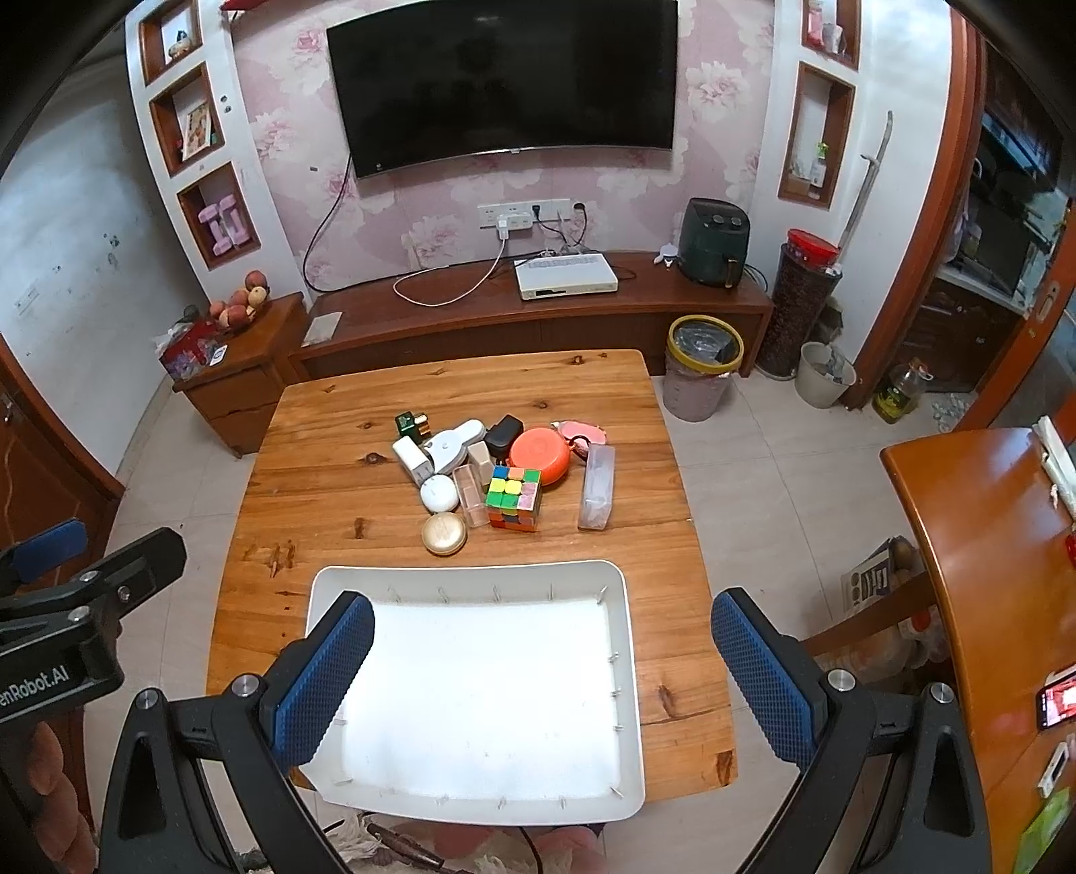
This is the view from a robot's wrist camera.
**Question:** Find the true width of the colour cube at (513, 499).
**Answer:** 5.8 centimeters.

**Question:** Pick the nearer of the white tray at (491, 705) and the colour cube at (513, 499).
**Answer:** The white tray.

